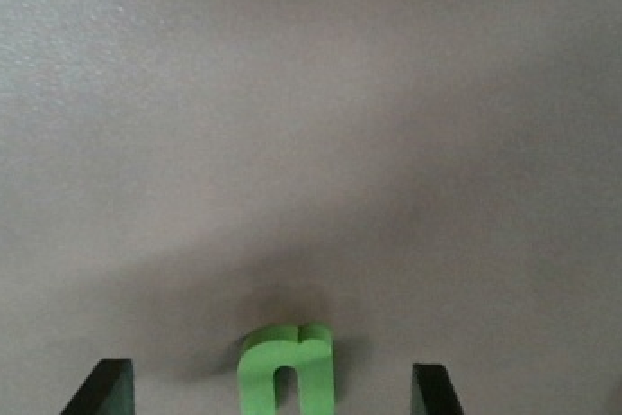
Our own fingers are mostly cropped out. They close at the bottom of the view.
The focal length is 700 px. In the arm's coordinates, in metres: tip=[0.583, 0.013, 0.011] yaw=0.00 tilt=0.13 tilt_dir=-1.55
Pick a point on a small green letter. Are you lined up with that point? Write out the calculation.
Small green letter: pixel (275, 347)
Where the gripper would land: (273, 388)
Offset right in the image ≈ 0.001 m
Offset up in the image ≈ 0.012 m
Image right, in the arm's axes = (cos(yaw), sin(yaw)) = (cos(0.00), sin(0.00)) = (1.000, 0.000)
Image up, in the arm's axes = (-sin(yaw), cos(yaw)) = (0.000, 1.000)
Move = offset right · image right + offset up · image up = 0.001 · (1.000, 0.000) + 0.012 · (0.000, 1.000) = (0.001, 0.012) m
Goal = tip + move = (0.583, 0.013) + (0.001, 0.012) = (0.584, 0.025) m
Distance to move = √(0.001² + 0.012²) = 0.012 m
Lined up (within 0.02 m)? 0.012 < 0.02, so yes
